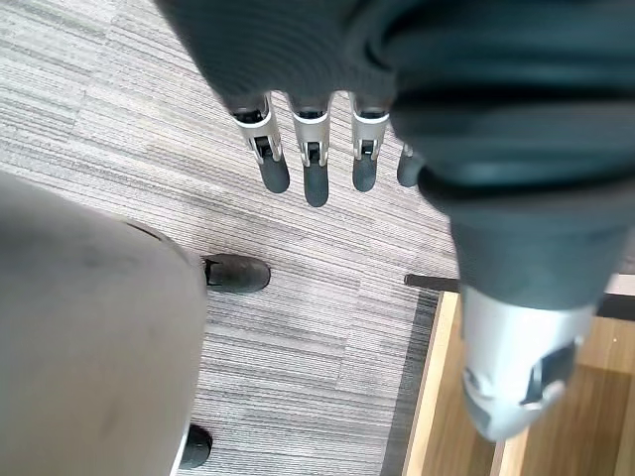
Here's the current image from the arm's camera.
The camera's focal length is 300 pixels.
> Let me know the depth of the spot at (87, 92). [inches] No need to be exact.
around 19 inches
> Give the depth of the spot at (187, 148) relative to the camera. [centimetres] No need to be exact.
around 52 centimetres
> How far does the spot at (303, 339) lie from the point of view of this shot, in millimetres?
around 580 millimetres
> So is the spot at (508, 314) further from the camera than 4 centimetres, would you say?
yes
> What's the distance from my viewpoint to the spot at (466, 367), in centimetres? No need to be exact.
around 8 centimetres
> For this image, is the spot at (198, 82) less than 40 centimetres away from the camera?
no
